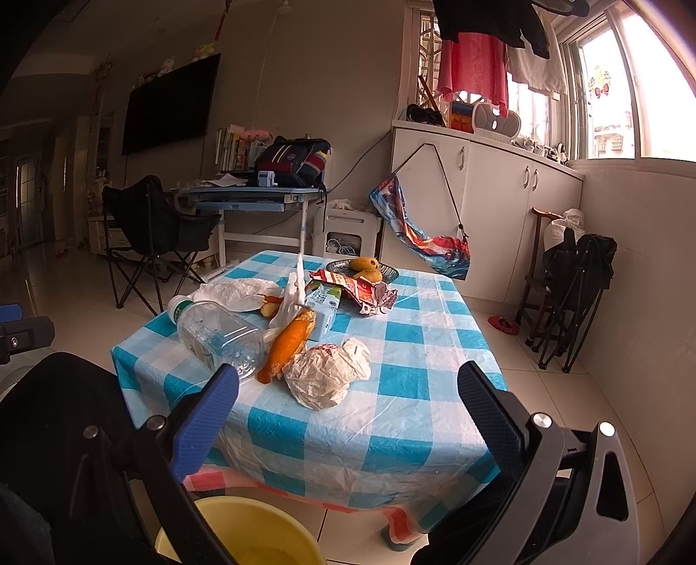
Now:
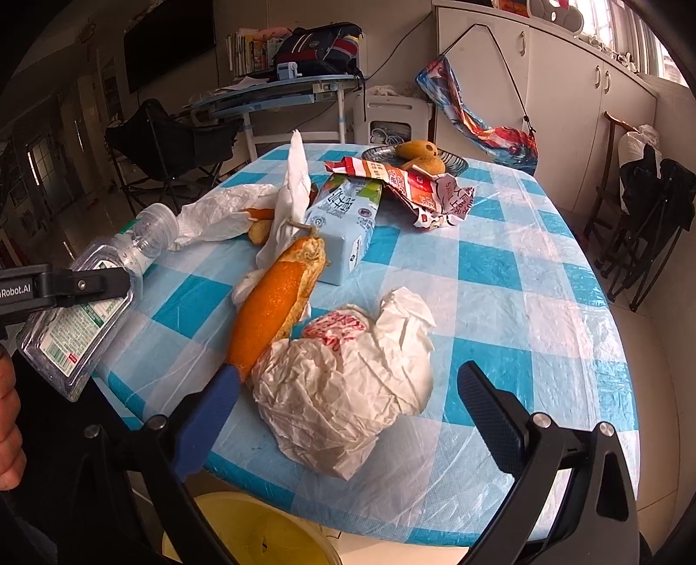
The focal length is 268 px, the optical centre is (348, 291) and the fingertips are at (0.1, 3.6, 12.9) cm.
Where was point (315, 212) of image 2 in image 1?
[308, 299]
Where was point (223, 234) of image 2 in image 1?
[244, 308]
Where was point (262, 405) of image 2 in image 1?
[291, 379]
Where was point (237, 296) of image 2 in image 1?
[266, 338]
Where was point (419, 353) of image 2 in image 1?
[363, 359]
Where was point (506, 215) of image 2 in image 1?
[421, 306]
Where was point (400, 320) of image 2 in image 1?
[354, 346]
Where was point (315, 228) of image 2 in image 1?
[310, 307]
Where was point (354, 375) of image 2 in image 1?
[337, 360]
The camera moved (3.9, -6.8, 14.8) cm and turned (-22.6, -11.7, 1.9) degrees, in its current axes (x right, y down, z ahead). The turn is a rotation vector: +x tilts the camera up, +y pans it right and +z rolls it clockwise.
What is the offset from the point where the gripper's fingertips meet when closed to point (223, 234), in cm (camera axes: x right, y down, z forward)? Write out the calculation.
In image 1: (244, 308)
Lens distortion: small
With the camera's turn undone = (244, 308) rotated by (22.6, 11.7, -1.9) degrees = (299, 203)
Shift in x = 299 - 223 = 76 px
Pixels from centre = 299 - 348 = -49 px
Depth = (focal length · move right - pixels from centre · move ahead) / shift = (268 · 3.9 - (-49) · 14.8) / 76 = (1045.2 - (-725.2)) / 76 = 1770.4 / 76 = 23.3 cm
Right of the camera ≈ -11.9 cm
Down from the camera ≈ -5.5 cm
Offset = (right, down, depth) - fingertips = (-11.9, -5.5, 23.3) - (0.1, 3.6, 12.9) = (-12.0, -9.1, 10.4) cm
If I closed now, would that point be between the fingertips? no
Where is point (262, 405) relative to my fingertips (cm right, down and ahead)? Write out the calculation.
In image 1: (291, 379)
Lens distortion: large, but it has little effect on this depth
With the camera's turn undone = (291, 379) rotated by (22.6, 11.7, -1.9) degrees = (350, 270)
Shift in y = 270 - 405 = -135 px
Pixels from centre = 270 - 291 = -21 px
Depth = (focal length · move down - pixels from centre · move ahead) / shift = (268 · (-6.8) - (-21) · 14.8) / (-135) = (-1822.4 - (-310.8)) / (-135) = -1511.6 / (-135) = 11.2 cm
Right of the camera ≈ -4.0 cm
Down from the camera ≈ 5.3 cm
Offset = (right, down, depth) - fingertips = (-4.0, 5.3, 11.2) - (0.1, 3.6, 12.9) = (-4.1, 1.7, -1.7) cm
If I closed now, would that point be between the fingertips? maybe
